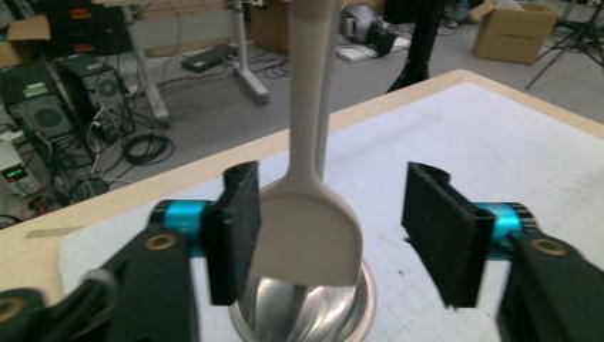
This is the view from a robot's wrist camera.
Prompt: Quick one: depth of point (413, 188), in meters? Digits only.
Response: 0.10

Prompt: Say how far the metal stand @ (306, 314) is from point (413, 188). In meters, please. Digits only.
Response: 0.23

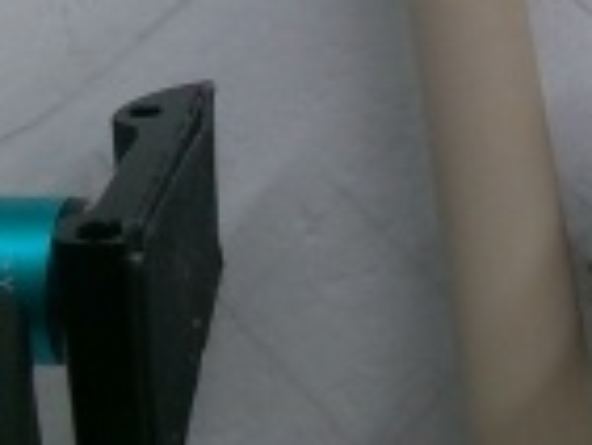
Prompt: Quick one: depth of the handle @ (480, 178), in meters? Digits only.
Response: 0.10

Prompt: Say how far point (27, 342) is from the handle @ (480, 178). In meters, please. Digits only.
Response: 0.05

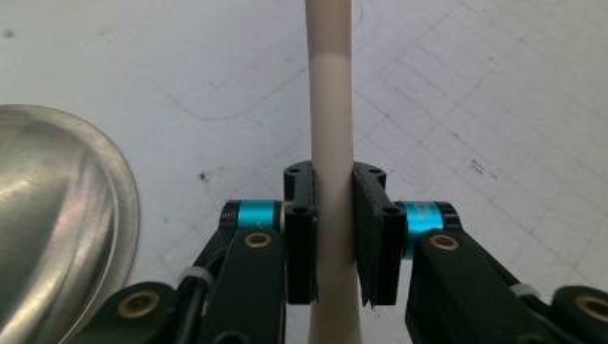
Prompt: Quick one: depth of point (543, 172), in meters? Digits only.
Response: 0.18

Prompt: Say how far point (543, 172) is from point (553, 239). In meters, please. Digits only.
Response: 0.04

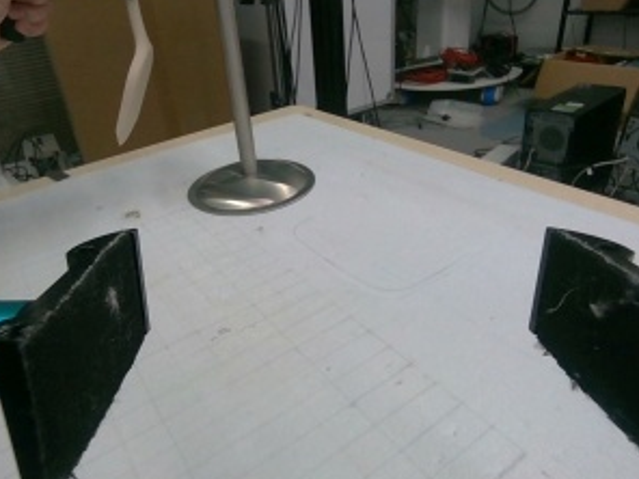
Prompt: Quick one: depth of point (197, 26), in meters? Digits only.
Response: 1.82

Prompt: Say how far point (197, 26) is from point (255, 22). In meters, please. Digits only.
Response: 0.51

